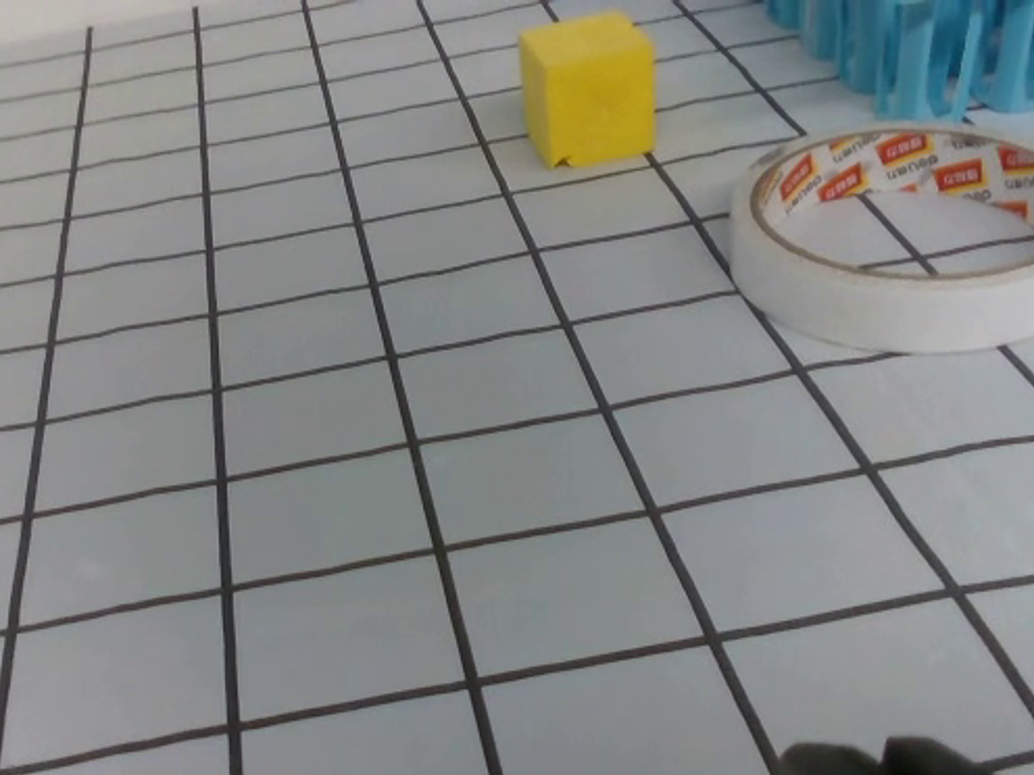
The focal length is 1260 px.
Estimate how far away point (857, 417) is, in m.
0.312
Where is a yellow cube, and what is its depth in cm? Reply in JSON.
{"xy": [588, 86], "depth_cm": 41.8}
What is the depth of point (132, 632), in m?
0.286
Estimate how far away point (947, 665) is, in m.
0.249
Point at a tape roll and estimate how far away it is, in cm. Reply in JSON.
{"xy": [841, 303], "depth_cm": 32.9}
